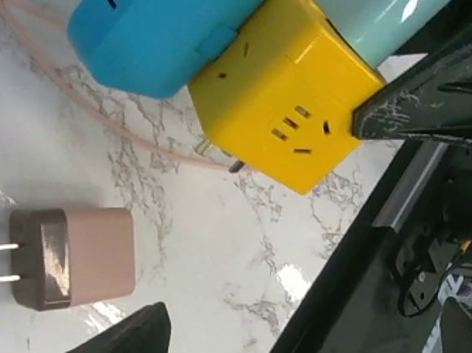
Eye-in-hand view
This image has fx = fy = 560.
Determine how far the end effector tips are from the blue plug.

4.1 inches

